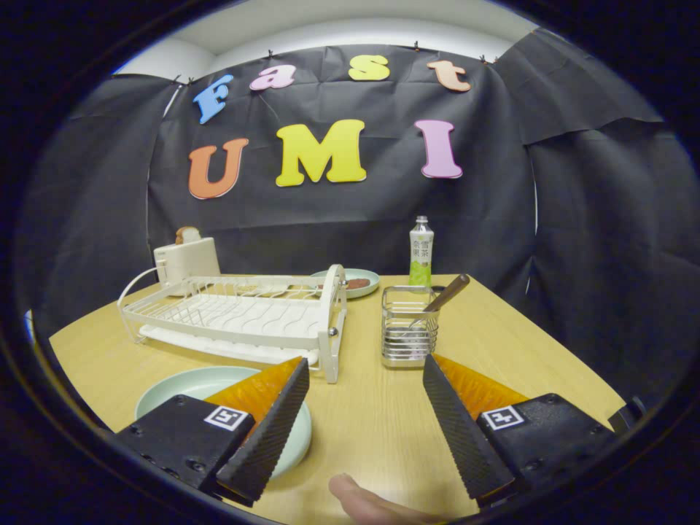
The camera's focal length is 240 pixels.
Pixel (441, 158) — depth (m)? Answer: Around 0.761 m
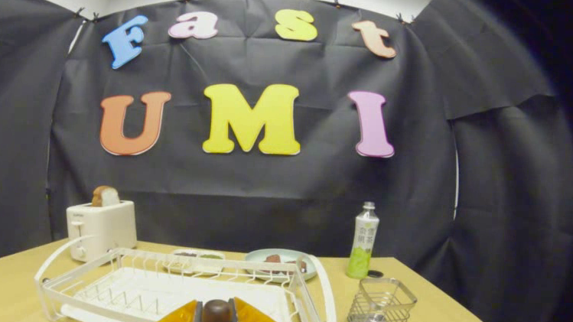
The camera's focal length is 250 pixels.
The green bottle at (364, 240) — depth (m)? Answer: Around 0.562 m
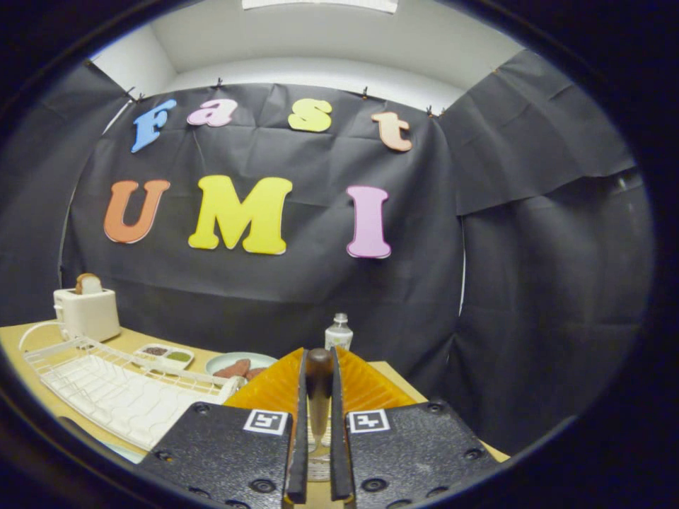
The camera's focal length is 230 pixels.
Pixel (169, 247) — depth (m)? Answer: Around 0.639 m
